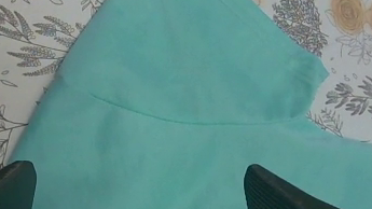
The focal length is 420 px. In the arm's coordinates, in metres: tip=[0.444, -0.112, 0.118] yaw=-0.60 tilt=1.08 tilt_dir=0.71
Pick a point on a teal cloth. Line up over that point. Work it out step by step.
Teal cloth: at (181, 74)
Spot straight below the gripper: (60, 175)
Gap right in the image ≈ 0.077 m
Gap up in the image ≈ 0.066 m
Image right, in the arm's axes = (cos(yaw), sin(yaw)) = (cos(-0.60), sin(-0.60)) = (0.825, -0.565)
Image up, in the arm's axes = (-sin(yaw), cos(yaw)) = (0.565, 0.825)
Move = gap right × image right + gap up × image up = 0.077 × (0.825, -0.565) + 0.066 × (0.565, 0.825) = (0.101, 0.011) m
Target = tip + move = (0.444, -0.112) + (0.101, 0.011) = (0.545, -0.101) m
Length of the move = √(0.101² + 0.011²) = 0.102 m
Lined up to begin with (within 0.02 m)? 0.102 ≥ 0.02, so no
